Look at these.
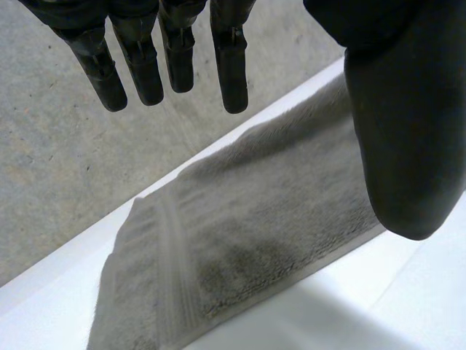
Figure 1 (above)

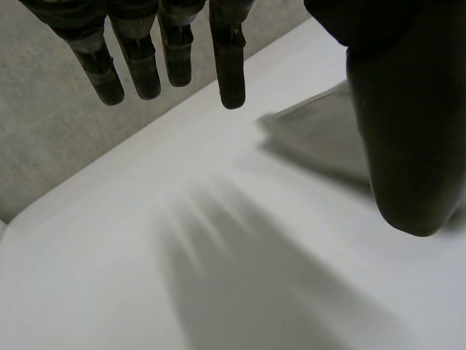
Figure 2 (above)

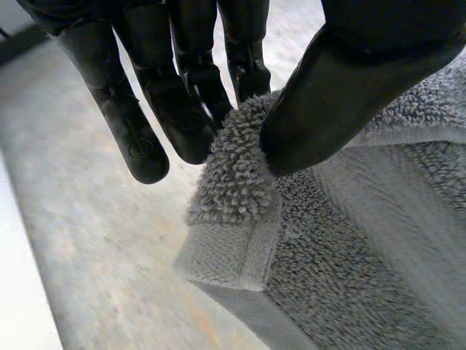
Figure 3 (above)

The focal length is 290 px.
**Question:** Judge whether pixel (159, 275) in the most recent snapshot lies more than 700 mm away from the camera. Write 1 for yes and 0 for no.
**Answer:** 0

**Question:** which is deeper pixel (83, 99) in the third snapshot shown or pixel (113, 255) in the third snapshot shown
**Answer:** pixel (83, 99) in the third snapshot shown

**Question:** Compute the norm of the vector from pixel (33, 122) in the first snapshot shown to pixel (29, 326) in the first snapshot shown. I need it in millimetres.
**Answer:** 349

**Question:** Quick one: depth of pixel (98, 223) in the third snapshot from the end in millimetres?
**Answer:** 565

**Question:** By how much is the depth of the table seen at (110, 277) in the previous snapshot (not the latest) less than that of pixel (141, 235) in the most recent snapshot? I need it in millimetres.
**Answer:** 279

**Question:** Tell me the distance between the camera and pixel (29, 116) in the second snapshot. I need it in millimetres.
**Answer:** 528

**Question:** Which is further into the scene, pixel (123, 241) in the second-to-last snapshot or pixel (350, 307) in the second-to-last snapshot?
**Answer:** pixel (123, 241) in the second-to-last snapshot

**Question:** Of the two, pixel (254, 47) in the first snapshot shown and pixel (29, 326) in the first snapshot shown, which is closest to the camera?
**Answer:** pixel (29, 326) in the first snapshot shown

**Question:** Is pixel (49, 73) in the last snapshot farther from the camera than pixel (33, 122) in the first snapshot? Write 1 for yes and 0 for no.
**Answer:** 1

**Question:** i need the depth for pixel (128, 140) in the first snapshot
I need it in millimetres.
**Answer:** 596

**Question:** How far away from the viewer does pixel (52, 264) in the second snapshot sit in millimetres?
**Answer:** 354

